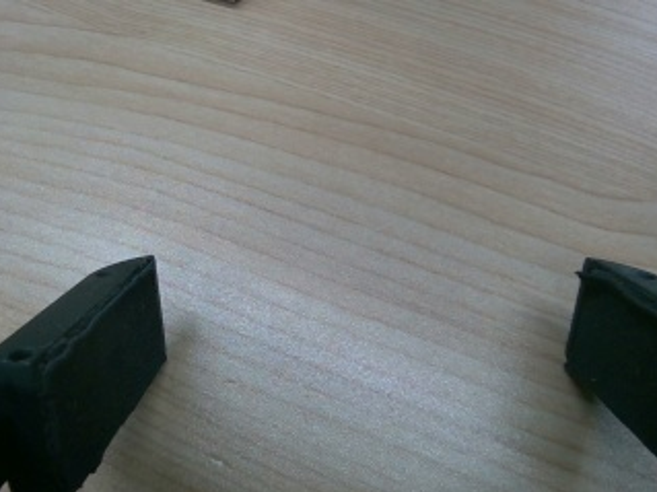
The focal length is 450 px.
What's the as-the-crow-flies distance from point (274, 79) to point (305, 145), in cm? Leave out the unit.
2.7

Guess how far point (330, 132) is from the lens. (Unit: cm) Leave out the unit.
12.9

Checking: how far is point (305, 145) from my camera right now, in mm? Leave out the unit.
127

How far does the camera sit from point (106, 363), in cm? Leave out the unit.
6.8

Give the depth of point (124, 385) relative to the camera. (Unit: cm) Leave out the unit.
7.3

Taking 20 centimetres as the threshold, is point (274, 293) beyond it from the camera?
Nope.

